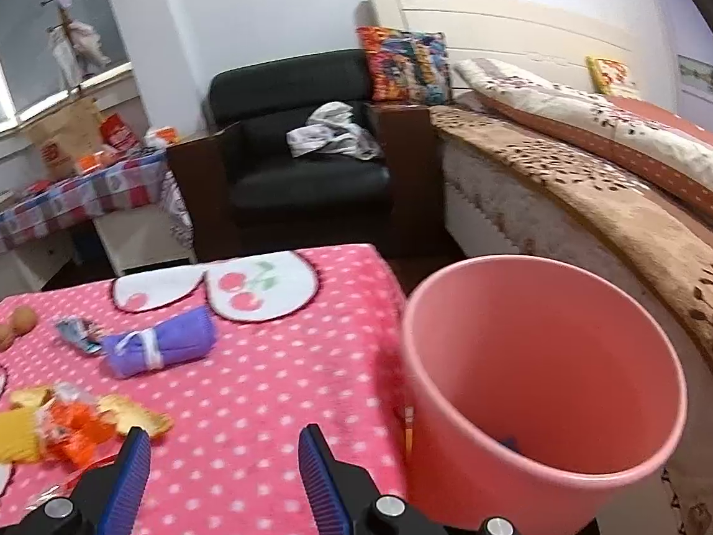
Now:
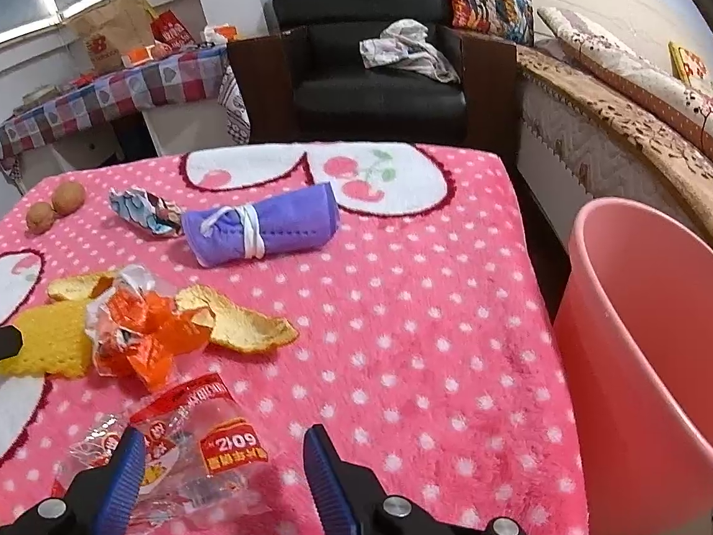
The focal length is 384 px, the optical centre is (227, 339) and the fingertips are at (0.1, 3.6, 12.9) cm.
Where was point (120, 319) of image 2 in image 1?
[56, 420]
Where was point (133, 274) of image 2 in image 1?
[65, 389]
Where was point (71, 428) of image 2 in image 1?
[30, 497]
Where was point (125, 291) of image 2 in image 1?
[59, 401]
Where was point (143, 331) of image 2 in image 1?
[72, 428]
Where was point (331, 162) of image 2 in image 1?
[225, 278]
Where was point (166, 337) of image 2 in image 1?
[88, 431]
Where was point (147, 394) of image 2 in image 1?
[76, 470]
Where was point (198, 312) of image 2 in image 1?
[105, 414]
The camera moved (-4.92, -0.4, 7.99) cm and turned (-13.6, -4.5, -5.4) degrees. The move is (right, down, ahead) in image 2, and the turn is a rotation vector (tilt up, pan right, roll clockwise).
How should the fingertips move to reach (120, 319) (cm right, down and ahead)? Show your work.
Match in image 1: (56, 420)
Lens distortion: too large to triangulate
Depth ≈ 17.4 cm
Right of the camera ≈ -5.0 cm
Down from the camera ≈ -0.9 cm
Offset = (right, down, depth) − fingertips = (-5.0, -0.9, 17.4) − (0.1, 3.6, 12.9) = (-5.1, -4.5, 4.5) cm
Would the fingertips close on that exact spot? no
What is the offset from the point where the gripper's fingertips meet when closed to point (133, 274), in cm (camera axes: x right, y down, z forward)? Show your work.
Match in image 1: (65, 389)
Lens distortion: too large to triangulate
Depth ≈ 18.3 cm
Right of the camera ≈ -4.6 cm
Down from the camera ≈ -3.2 cm
Offset = (right, down, depth) − fingertips = (-4.6, -3.2, 18.3) − (0.1, 3.6, 12.9) = (-4.7, -6.8, 5.4) cm
Would the fingertips close on that exact spot? no
